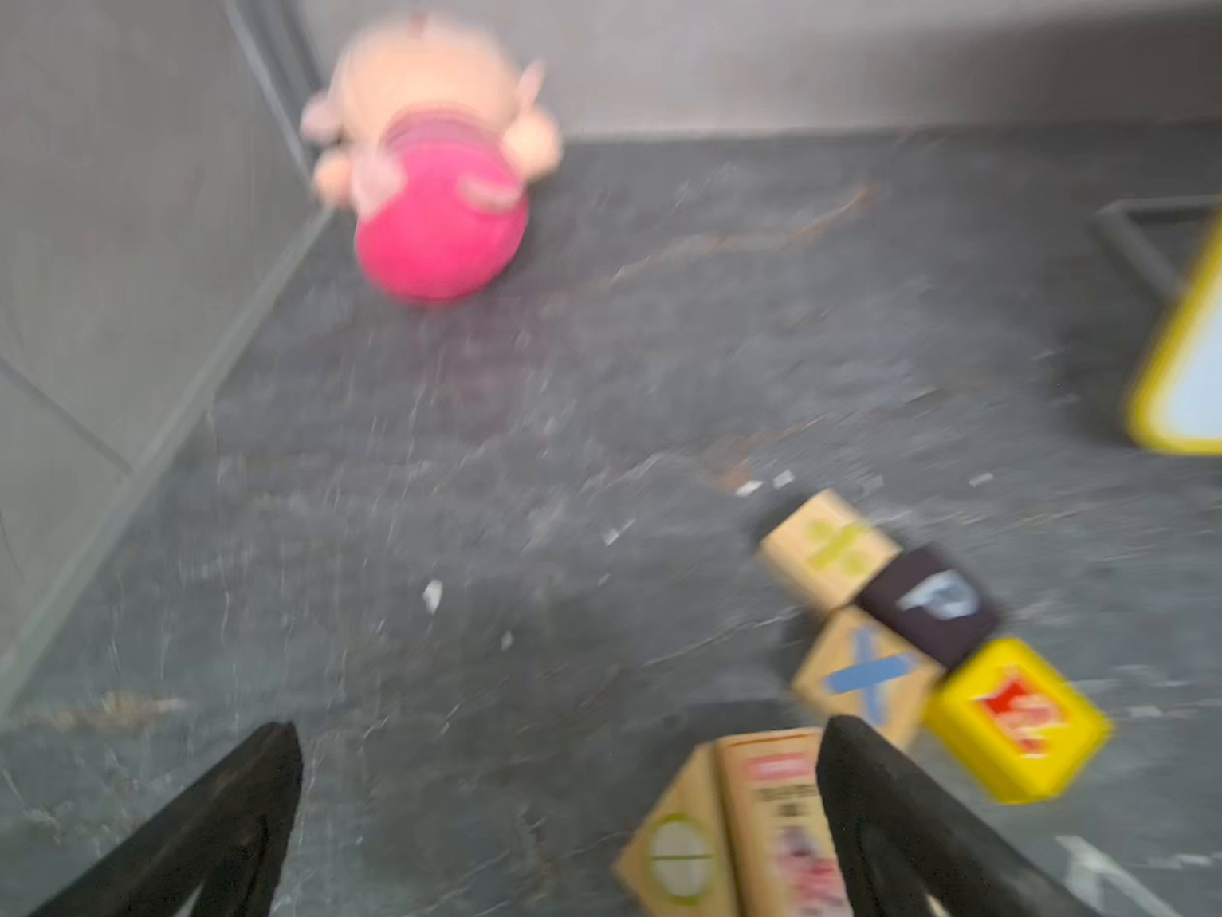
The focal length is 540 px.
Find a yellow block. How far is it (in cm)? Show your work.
Location: (823, 549)
Edges: (791, 586), (860, 516)
Size in pixels = sqrt((860 - 791)^2 + (586 - 516)^2) = 98 px
Actual size: about 3.5 cm
Depth = focal length * actual size / size in pixels = 540 * 3.5 / 98 = 19.3 cm
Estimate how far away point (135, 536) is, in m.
0.237
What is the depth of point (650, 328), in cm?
27.5
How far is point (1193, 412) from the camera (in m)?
0.181
